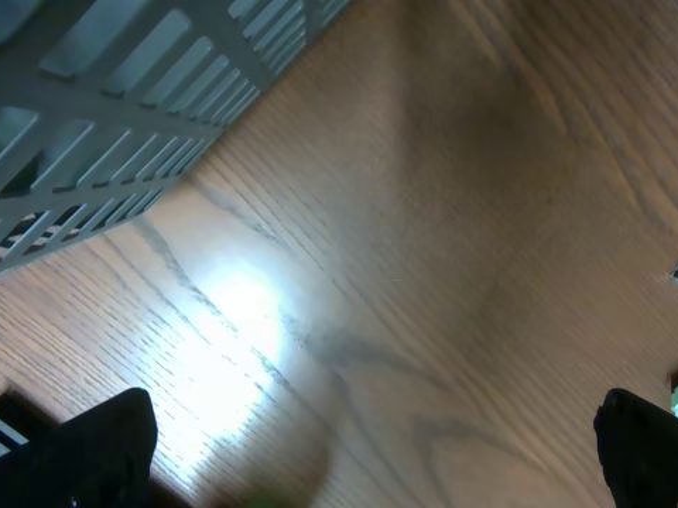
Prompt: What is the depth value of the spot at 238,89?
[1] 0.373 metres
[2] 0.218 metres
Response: 2

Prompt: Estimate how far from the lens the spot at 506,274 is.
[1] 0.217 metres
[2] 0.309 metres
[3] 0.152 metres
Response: 2

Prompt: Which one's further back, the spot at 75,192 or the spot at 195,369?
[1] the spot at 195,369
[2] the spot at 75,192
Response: 1

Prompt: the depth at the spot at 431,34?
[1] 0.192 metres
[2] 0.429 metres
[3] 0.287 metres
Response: 3

